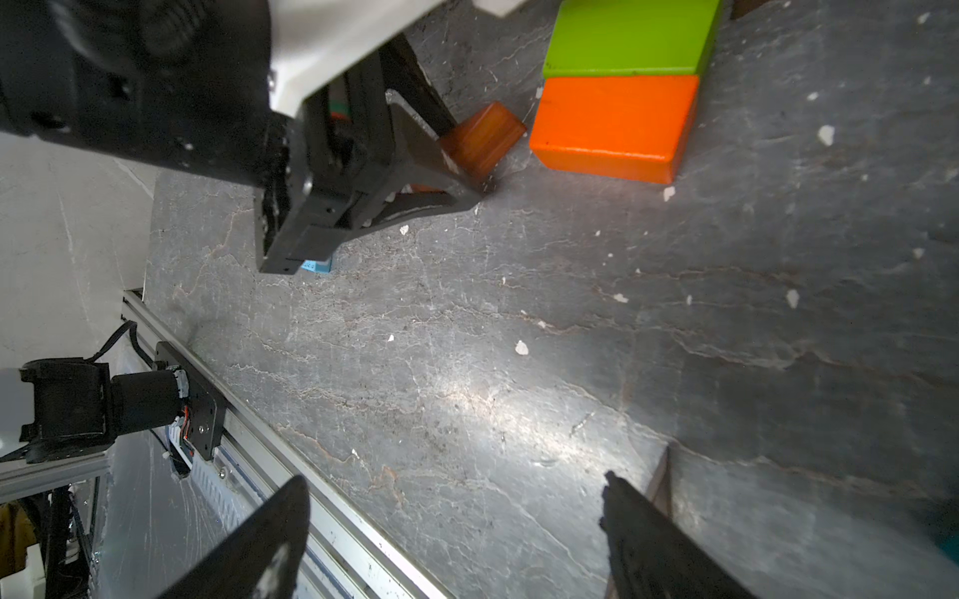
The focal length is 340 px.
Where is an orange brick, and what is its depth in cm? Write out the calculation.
Position in the image: (611, 128)
Endpoints: (538, 110), (689, 131)
Span in the image = sqrt((689 - 538)^2 + (131 - 110)^2) = 152 px
Actual span ≈ 6.1 cm
Depth = focal length * actual span / span in the image = 340 * 6.1 / 152 = 13.6 cm
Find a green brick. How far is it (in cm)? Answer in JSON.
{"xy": [614, 38], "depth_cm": 13.6}
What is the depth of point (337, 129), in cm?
10.0
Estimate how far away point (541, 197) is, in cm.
18.2
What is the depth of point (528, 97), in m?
0.187
